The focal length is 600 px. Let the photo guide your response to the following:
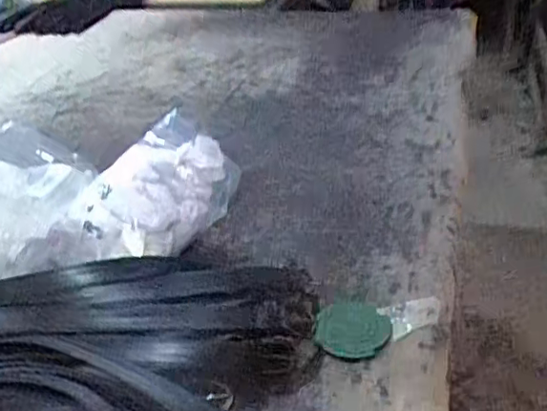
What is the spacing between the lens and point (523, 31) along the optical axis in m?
2.009

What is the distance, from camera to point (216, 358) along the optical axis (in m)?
0.527

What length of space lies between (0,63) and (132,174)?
988mm

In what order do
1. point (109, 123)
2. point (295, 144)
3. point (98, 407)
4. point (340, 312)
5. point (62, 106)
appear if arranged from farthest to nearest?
1. point (295, 144)
2. point (62, 106)
3. point (109, 123)
4. point (340, 312)
5. point (98, 407)

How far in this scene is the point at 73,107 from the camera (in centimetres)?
114.5

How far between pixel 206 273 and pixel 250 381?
11.3 cm

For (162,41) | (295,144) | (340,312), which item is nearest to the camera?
(340,312)

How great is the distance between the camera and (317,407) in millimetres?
512

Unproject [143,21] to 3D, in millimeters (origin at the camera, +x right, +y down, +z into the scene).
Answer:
(-388, -549, 1783)

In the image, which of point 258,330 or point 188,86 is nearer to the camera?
point 258,330

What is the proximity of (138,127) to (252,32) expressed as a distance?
1.707ft

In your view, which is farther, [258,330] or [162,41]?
[162,41]

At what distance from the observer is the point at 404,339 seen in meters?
0.580

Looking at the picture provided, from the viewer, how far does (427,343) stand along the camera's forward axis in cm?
57.3

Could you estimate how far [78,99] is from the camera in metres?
1.158

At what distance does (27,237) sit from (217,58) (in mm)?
764

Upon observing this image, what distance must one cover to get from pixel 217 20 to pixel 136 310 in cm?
117.7

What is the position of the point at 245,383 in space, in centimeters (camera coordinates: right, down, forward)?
(-2.4, 15.5, 52.1)

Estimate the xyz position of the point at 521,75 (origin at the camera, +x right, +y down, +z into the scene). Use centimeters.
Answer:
(83.6, -43.6, 205.0)

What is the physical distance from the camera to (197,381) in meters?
0.512

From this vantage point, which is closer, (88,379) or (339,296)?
(88,379)

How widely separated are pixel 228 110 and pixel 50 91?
0.374 meters

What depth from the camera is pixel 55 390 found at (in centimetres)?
48.7
